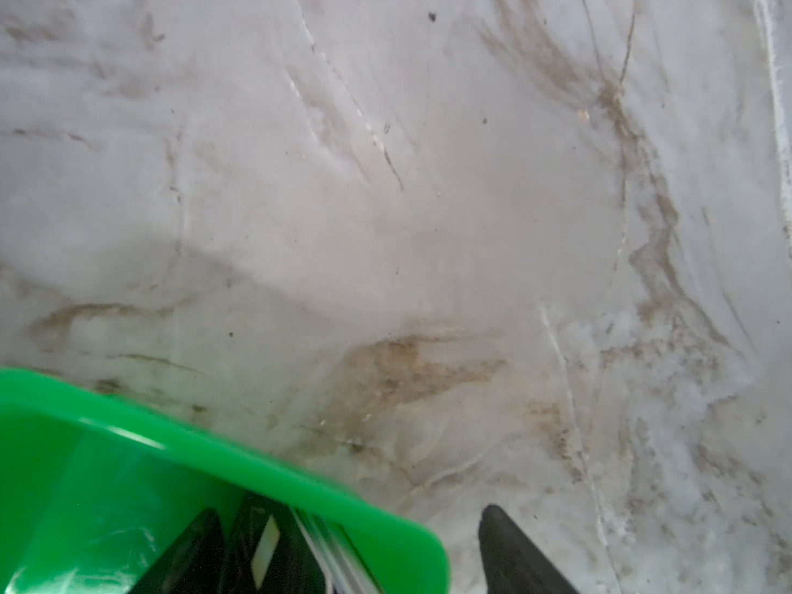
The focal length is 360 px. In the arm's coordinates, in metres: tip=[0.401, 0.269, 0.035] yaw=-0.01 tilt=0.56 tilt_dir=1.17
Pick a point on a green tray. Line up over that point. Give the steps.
Green tray: pixel (70, 510)
Where the gripper would land: (343, 502)
Error right in the image ~ -0.071 m
Error up in the image ~ 0.004 m
Image right, in the arm's axes = (cos(yaw), sin(yaw)) = (cos(-0.01), sin(-0.01)) = (1.000, -0.010)
Image up, in the arm's axes = (-sin(yaw), cos(yaw)) = (0.010, 1.000)
Move = error right * image right + error up * image up = -0.071 * (1.000, -0.010) + 0.004 * (0.010, 1.000) = (-0.071, 0.005) m
New position = tip + move = (0.401, 0.269) + (-0.071, 0.005) = (0.330, 0.274) m
Length of the move = sqrt((-0.071)**2 + 0.005**2) = 0.071 m
Lined up to begin with (within 0.02 m)? 0.071 >= 0.02, so no
